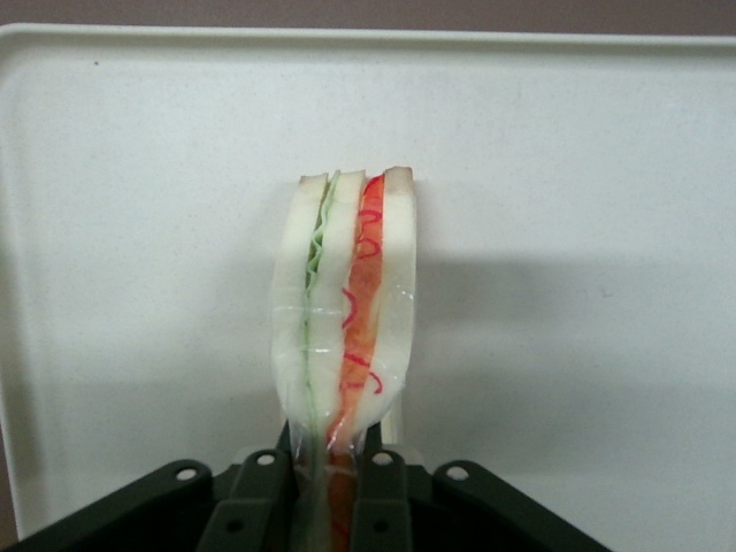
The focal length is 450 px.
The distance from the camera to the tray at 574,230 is 20.0 cm.
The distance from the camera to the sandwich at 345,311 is 13.8 cm.
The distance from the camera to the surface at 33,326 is 20.6 cm.
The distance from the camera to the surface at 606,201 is 19.8 cm.
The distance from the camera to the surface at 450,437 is 21.7 cm.
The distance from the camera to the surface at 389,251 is 14.6 cm.
